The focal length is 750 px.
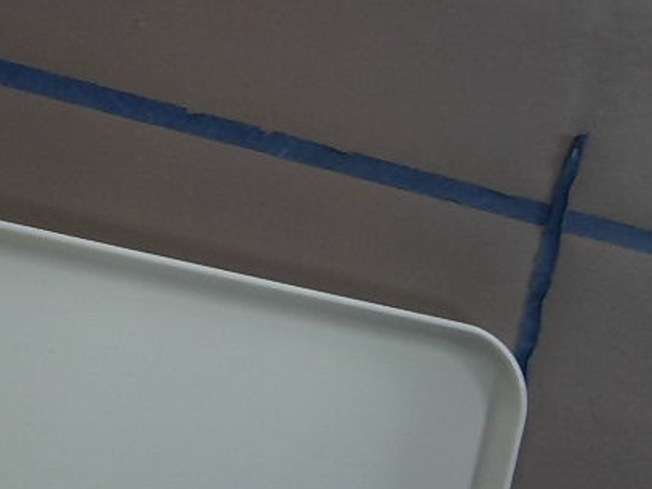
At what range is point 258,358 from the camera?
1.002ft

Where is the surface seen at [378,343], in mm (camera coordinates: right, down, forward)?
(22, 41, 317)

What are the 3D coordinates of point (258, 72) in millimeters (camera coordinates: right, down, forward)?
(-28, -71, 304)

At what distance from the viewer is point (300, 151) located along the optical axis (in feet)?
1.014

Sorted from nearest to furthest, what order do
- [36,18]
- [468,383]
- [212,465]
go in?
[36,18]
[212,465]
[468,383]

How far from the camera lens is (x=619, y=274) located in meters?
0.346

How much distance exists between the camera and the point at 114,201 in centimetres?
29.1

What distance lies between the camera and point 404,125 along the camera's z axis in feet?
1.049

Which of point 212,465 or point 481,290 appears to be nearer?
point 212,465

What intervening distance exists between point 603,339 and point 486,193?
85 millimetres

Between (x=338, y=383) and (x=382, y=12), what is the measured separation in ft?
0.516

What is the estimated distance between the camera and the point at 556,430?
1.118 ft

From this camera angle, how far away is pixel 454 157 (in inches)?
12.82

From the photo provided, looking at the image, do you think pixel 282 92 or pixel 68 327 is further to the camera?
pixel 282 92

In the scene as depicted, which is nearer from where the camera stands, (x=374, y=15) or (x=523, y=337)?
(x=374, y=15)

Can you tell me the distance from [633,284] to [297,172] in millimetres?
161

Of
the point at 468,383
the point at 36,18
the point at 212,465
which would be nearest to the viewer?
the point at 36,18

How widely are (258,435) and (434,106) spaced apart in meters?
0.157

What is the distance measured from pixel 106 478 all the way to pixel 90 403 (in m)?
0.031

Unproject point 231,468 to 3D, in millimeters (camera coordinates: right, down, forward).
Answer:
(-39, 91, 304)

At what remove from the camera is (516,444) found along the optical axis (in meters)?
0.324

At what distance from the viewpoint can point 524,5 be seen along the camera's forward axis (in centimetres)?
33.2

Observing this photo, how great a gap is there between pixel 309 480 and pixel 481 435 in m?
0.076
